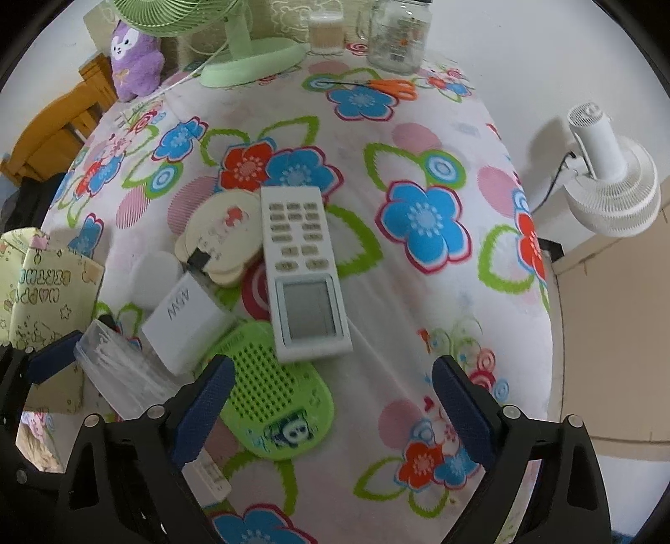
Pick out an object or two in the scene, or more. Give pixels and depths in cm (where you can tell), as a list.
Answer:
- counter (419,335): 16.7 cm
- green desk fan (247,63)
- white remote control (300,272): 15.5 cm

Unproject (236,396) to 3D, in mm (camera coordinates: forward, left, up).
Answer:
(149, 63, -72)

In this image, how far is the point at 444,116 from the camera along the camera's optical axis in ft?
0.775

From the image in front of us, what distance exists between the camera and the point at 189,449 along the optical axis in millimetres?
64

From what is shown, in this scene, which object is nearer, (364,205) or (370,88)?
(364,205)

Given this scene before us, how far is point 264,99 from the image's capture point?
24.6cm

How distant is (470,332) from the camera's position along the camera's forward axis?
16.7cm

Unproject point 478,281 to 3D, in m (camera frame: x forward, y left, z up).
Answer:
(0.178, -0.113, 0.004)

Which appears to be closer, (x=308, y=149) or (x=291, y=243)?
(x=291, y=243)

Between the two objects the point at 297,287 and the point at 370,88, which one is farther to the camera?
the point at 370,88

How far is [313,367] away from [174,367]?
3.61 inches

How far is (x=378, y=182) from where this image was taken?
20.3 centimetres

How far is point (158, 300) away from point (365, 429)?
0.568ft

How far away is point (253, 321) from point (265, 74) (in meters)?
0.339

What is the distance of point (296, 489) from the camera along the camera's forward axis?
0.446ft

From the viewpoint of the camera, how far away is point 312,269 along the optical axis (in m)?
0.158

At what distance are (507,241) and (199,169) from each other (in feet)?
0.983

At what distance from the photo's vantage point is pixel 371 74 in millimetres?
264
